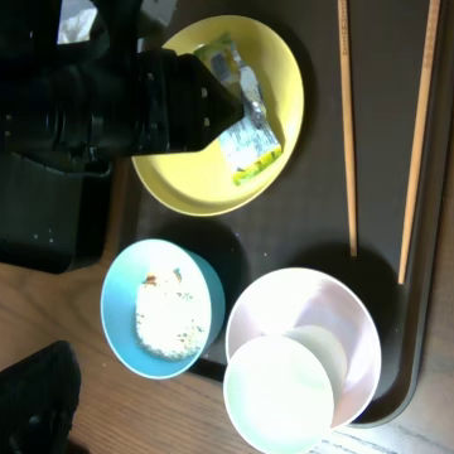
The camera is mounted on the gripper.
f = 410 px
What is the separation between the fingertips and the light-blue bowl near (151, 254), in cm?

31.1

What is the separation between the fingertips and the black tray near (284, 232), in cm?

26.5

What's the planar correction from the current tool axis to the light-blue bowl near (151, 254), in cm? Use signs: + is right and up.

(-11.1, -11.4)

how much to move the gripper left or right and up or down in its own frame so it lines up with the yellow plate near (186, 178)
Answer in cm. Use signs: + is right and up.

(-8.2, -5.4)

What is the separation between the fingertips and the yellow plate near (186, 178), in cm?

32.6

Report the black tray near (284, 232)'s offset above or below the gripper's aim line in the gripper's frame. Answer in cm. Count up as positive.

-8.3

